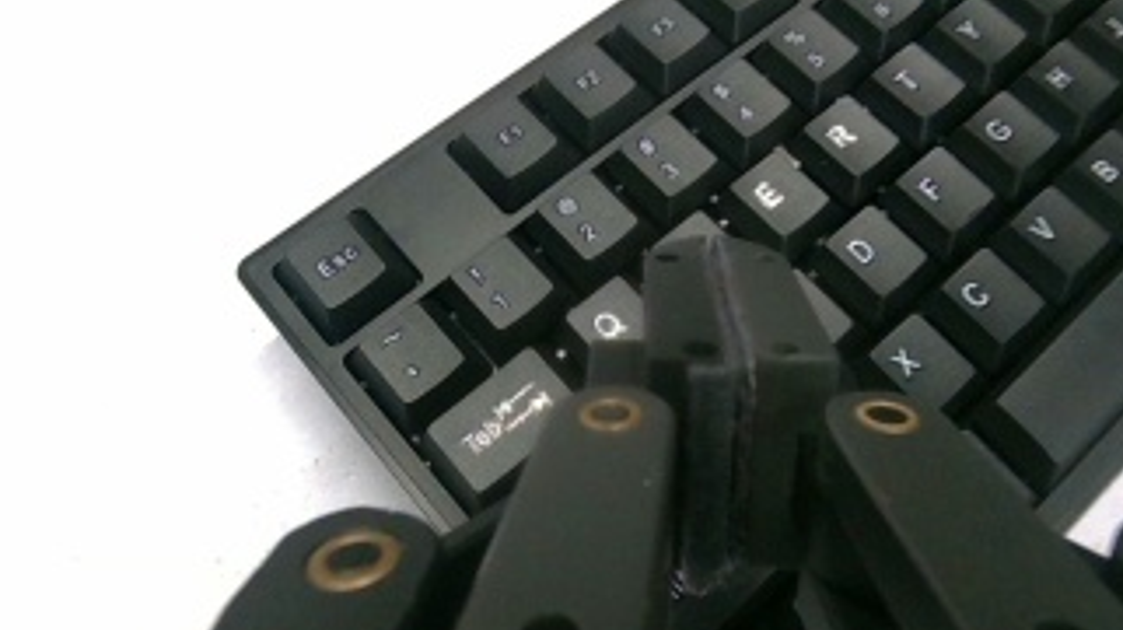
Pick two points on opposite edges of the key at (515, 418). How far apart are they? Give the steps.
Physical size ≈ 2.3 cm
Edges: (444, 477), (560, 382)
Size in pixels = √((560 − 444)² + (477 − 382)²) = 150 px
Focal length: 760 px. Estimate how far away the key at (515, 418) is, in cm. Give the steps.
Depth = focal length × physical size / size in pixels = 760 × 2.3 / 150 = 11.7 cm
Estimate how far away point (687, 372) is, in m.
0.083
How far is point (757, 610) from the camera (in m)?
0.114
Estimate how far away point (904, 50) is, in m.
0.145
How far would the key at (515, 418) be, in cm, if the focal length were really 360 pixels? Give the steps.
Depth = focal length × physical size / size in pixels = 360 × 2.3 / 150 = 5.5 cm
